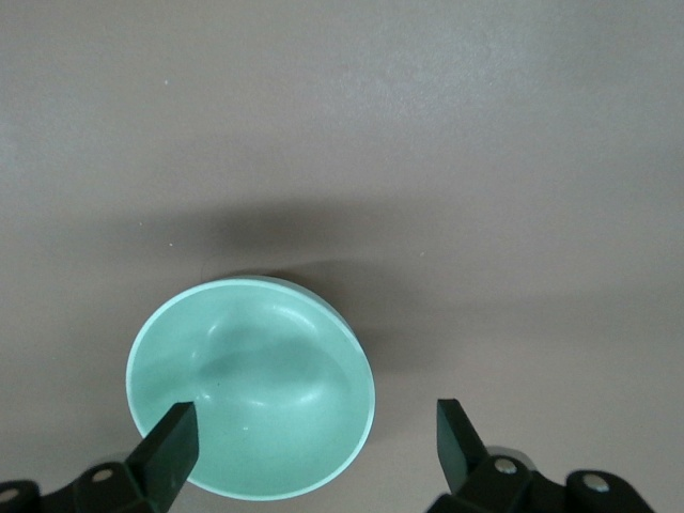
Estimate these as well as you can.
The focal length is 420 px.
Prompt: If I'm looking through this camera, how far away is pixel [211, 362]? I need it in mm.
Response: 262 mm.

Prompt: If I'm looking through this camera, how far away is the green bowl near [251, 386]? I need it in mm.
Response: 269 mm.

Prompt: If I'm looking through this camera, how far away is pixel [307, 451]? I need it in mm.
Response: 251 mm.

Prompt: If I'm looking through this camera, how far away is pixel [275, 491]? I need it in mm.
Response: 241 mm.

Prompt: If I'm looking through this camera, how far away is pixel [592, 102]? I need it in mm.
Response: 222 mm.

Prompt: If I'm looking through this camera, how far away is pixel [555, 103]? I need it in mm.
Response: 223 mm.

